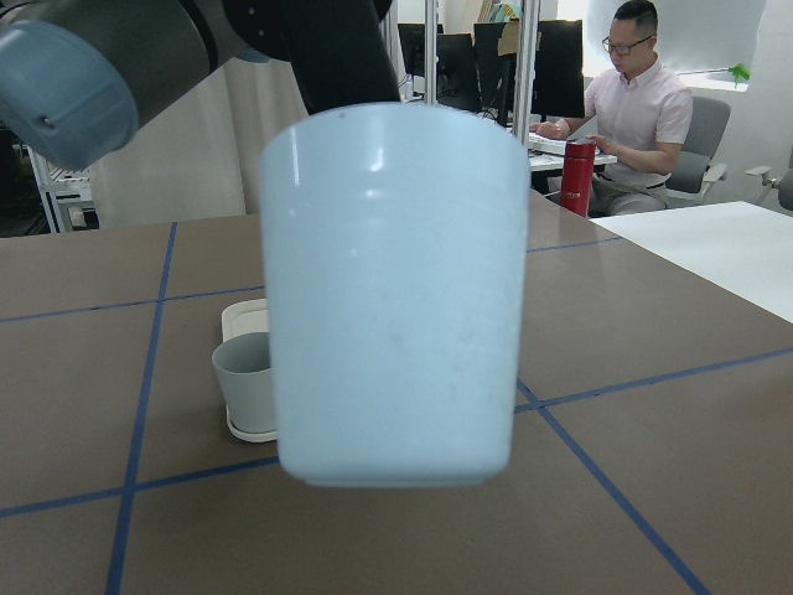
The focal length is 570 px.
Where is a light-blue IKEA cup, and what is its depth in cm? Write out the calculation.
Pixel: (394, 207)
Endpoints: (394, 104), (394, 486)
Apparent size = 486 - 104 = 382 px
Real size: about 9.1 cm
Distance from the camera = focal length * real size / apparent size = 570 * 9.1 / 382 = 13.6 cm
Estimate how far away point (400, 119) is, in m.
0.134
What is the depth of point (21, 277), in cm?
95.5
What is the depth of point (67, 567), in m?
0.431
